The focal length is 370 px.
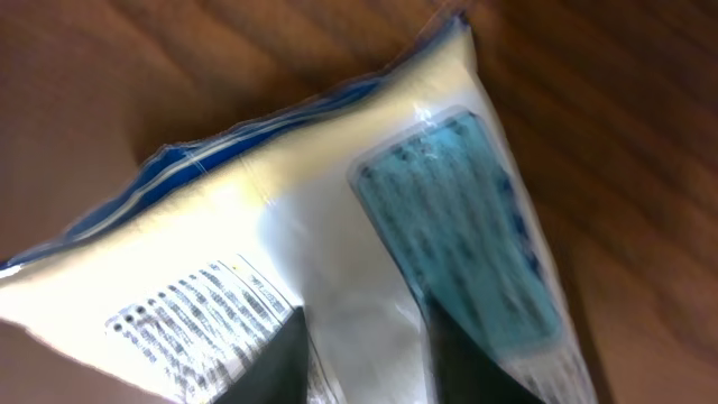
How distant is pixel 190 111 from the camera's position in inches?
4.58

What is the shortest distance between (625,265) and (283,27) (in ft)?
0.433

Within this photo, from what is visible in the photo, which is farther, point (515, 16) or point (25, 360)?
point (25, 360)

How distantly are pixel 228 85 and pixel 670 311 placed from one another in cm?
16.1

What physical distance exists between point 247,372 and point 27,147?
0.384ft

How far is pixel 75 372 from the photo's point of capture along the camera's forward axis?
0.442ft

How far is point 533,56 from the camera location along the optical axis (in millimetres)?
108

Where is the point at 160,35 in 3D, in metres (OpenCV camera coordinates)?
(-0.061, -0.052, 0.113)

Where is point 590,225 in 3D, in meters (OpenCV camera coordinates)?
(0.075, 0.008, 0.115)

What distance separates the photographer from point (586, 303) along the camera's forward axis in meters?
0.119

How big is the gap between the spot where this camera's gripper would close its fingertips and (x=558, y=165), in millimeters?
80

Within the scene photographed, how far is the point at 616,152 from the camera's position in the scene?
0.111 m

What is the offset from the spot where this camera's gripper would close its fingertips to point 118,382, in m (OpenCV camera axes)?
(-0.088, 0.033, 0.039)

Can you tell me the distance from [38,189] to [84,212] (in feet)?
0.057

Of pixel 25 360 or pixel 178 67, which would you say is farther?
pixel 25 360

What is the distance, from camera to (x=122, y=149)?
0.120 metres

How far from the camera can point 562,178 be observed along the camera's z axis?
0.371 ft

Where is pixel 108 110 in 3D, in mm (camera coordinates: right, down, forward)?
(-81, -29, 118)

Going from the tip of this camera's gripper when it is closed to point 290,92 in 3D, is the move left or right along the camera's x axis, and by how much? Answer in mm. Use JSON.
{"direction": "left", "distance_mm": 20}

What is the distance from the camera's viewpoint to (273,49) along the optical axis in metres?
0.112

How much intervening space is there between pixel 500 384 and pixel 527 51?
3.63 inches

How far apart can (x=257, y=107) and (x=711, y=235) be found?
0.149 m

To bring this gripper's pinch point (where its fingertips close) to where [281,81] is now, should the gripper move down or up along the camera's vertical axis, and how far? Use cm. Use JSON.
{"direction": "up", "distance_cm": 7.2}

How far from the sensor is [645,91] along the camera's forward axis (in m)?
0.108
